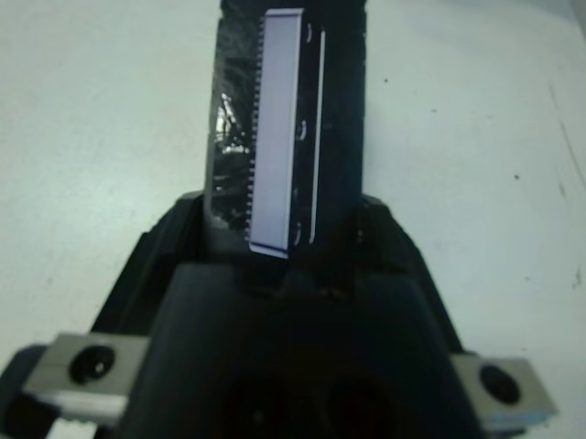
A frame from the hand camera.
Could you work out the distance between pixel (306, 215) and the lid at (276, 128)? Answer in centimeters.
~3.3 centimeters.
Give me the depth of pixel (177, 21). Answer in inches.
~6.2 inches.
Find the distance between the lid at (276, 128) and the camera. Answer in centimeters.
~9.8 centimeters.
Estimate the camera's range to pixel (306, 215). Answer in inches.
~3.8 inches.
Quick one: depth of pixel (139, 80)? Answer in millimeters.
~148 millimeters.
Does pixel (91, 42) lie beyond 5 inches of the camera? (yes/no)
Yes.
